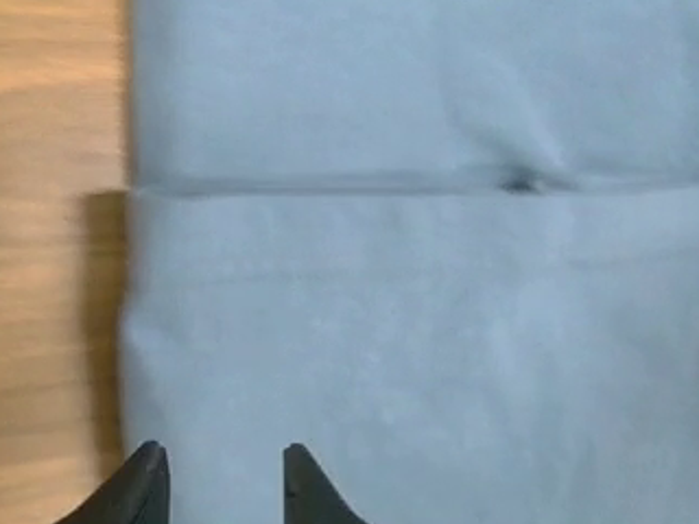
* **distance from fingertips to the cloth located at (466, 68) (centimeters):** 18.2
